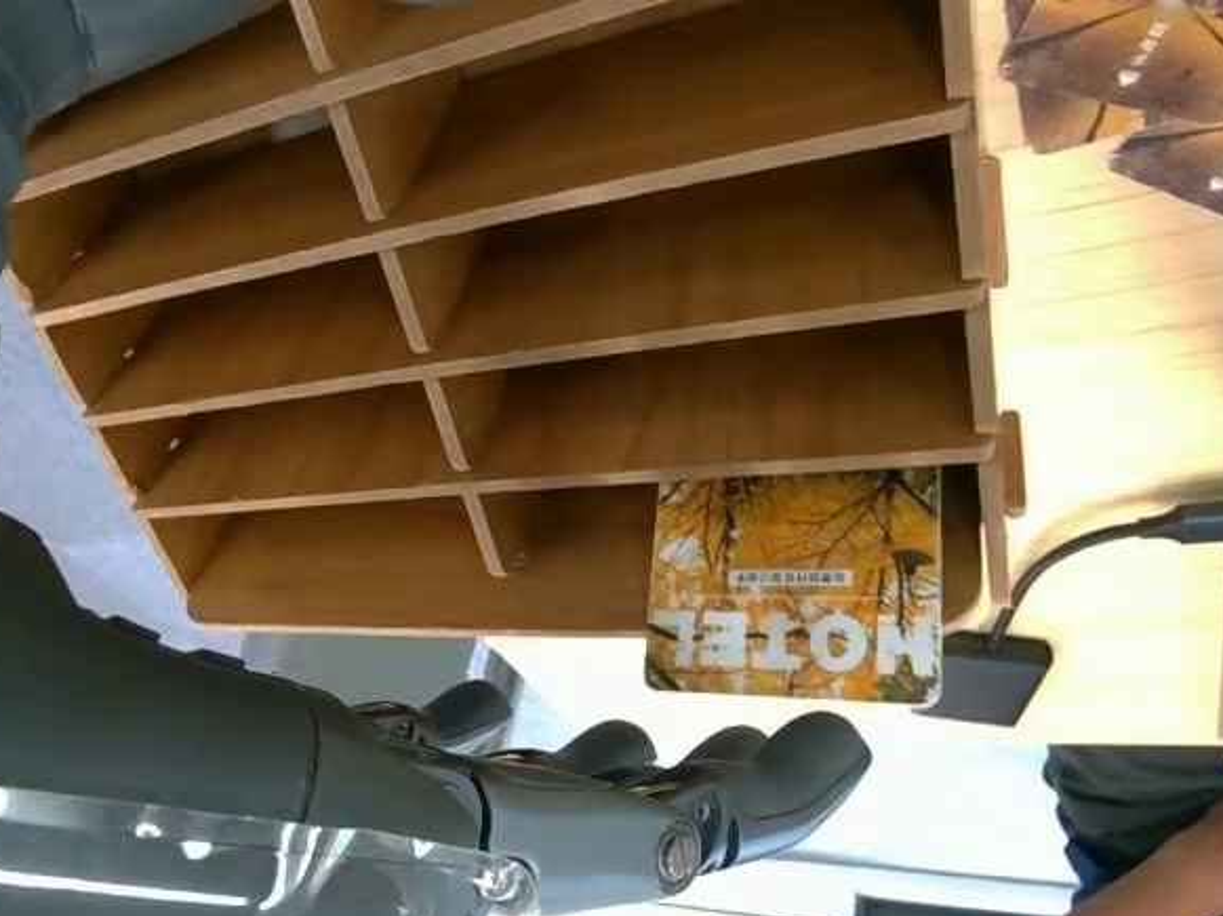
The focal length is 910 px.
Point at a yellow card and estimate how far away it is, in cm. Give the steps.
Location: (794, 586)
Endpoints: (649, 585), (944, 585)
Size in pixels = 944 - 649 = 295 px
Actual size: about 5.3 cm
Distance = focal length * actual size / size in pixels = 910 * 5.3 / 295 = 16.3 cm
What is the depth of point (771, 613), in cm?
16.7
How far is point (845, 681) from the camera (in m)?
0.16
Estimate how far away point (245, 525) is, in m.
0.24
